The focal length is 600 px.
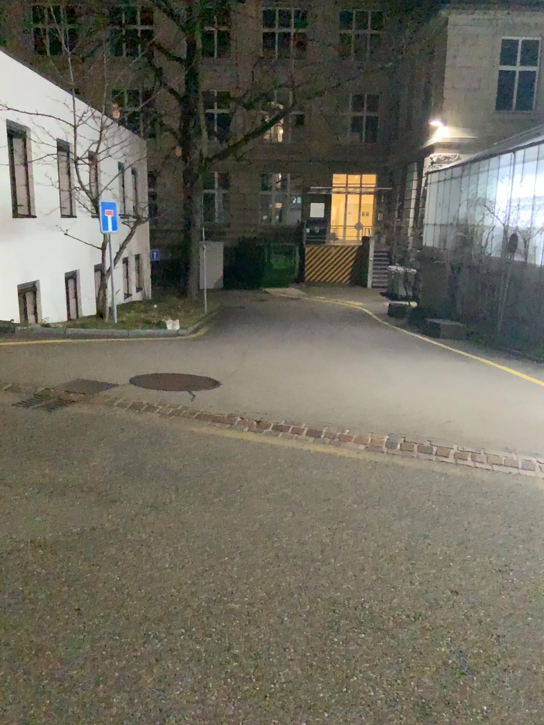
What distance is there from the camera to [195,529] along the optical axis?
3342 millimetres

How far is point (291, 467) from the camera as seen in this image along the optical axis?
430 centimetres

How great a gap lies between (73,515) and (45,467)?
761 millimetres

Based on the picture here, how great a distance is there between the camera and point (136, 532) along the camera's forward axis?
3.26 meters

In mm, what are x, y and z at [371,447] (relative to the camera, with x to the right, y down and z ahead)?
(782, 725, 4699)

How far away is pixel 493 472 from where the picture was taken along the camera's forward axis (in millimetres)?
4332

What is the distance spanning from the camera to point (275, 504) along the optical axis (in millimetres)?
3723

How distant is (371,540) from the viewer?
333 centimetres

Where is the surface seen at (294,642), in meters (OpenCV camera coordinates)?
(0.10, 1.18, 2.47)

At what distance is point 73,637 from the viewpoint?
7.93ft

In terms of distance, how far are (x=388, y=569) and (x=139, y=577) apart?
1.24m

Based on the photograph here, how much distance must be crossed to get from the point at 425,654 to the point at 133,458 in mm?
2463

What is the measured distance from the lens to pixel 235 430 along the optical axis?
4.90 m

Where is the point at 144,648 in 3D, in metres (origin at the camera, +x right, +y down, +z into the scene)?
(-0.50, 1.16, 2.38)

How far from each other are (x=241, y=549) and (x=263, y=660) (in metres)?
0.83

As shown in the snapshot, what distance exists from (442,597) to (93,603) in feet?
5.23

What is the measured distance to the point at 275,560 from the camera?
3076mm
